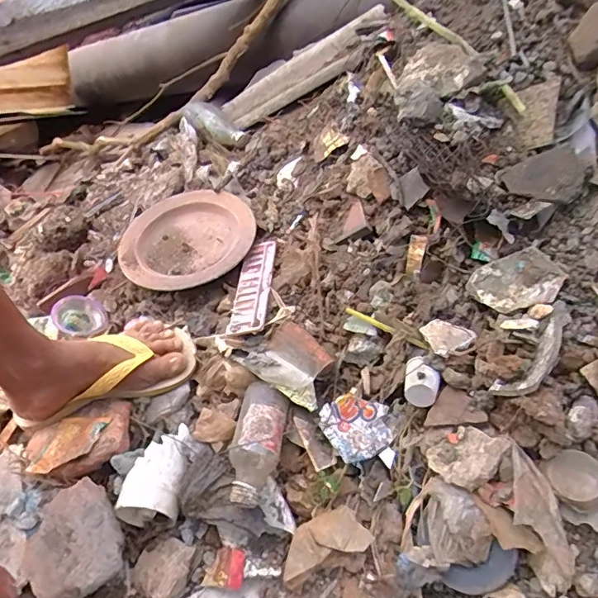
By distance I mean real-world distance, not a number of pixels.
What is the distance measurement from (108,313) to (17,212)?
1.832 feet

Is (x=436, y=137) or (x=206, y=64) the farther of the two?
(x=206, y=64)

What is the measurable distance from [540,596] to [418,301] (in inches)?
11.57

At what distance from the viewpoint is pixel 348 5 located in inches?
33.85

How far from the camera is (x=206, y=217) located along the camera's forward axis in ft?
2.40

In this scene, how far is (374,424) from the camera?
0.53m

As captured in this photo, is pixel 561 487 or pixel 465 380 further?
pixel 465 380

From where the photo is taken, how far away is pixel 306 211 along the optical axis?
0.66 metres

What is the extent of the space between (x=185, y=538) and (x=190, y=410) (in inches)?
5.42

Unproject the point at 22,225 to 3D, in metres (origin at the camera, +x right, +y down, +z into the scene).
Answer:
(-0.603, -0.161, 1.070)

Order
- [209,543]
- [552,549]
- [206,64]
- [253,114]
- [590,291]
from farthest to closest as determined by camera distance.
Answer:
[206,64]
[253,114]
[209,543]
[590,291]
[552,549]

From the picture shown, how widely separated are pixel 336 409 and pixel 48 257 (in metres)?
0.52

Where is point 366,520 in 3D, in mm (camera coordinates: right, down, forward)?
(69, 228, 503)

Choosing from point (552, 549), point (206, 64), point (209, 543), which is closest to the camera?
point (552, 549)

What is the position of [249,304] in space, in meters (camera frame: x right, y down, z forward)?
(-0.062, 0.007, 0.612)

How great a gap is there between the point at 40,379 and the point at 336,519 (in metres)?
0.36

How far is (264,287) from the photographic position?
0.63m

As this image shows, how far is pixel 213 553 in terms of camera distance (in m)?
0.52

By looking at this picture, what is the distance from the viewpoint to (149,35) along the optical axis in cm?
125.5

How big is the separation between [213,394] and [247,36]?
73.1cm

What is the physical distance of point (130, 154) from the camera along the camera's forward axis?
1082mm

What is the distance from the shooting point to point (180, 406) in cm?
59.3

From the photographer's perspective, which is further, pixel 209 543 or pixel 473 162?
pixel 209 543
